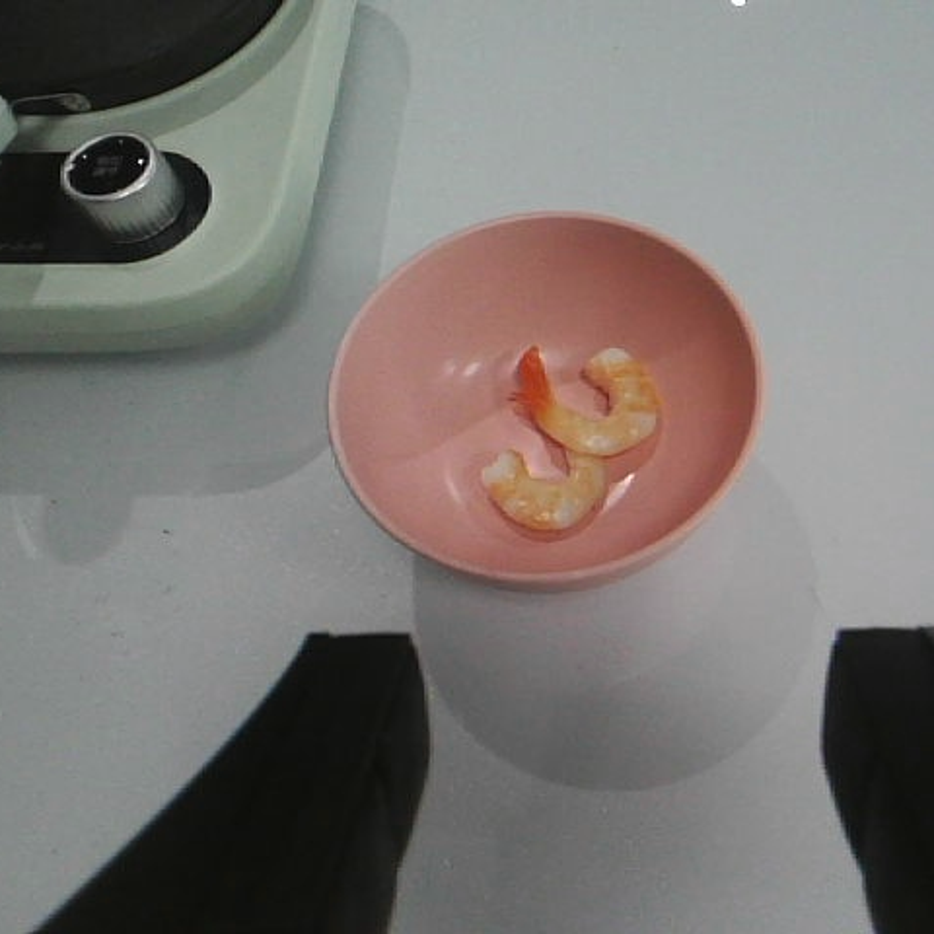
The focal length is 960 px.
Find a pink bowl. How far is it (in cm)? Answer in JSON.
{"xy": [567, 283], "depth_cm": 34.0}
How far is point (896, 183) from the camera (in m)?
0.409
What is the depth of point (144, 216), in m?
0.322
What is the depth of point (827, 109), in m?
0.431
